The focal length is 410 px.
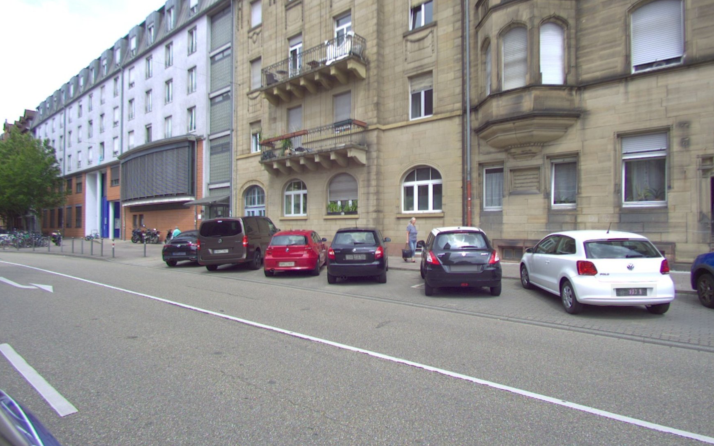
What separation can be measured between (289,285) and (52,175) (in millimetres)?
44302

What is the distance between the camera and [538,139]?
1306 centimetres

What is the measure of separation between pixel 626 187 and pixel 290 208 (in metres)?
15.1

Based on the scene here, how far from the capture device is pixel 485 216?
14568 mm

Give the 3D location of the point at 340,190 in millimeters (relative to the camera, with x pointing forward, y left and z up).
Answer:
(18847, 758, 1446)

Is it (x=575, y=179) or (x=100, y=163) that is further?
(x=100, y=163)

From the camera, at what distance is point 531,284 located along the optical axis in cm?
983

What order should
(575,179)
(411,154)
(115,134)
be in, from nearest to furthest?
(575,179) < (411,154) < (115,134)

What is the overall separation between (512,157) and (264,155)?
12.3 meters

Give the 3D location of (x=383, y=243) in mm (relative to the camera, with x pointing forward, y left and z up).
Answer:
(11508, -739, -550)

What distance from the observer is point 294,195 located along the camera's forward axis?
69.0ft

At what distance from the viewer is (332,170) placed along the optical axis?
62.0ft

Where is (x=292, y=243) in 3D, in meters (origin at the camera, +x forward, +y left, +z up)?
(12.74, 2.02, -0.61)

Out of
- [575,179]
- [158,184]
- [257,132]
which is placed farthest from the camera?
[158,184]

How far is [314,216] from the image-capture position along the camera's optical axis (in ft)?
64.7

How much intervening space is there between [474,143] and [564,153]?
9.91 ft

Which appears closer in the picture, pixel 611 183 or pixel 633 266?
pixel 633 266

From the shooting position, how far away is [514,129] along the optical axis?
13.1m

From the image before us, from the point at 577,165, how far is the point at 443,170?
14.9 feet

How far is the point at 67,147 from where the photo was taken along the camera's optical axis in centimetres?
4823

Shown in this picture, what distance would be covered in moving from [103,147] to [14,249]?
1473cm

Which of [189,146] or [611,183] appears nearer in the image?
[611,183]

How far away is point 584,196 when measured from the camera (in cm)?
1254
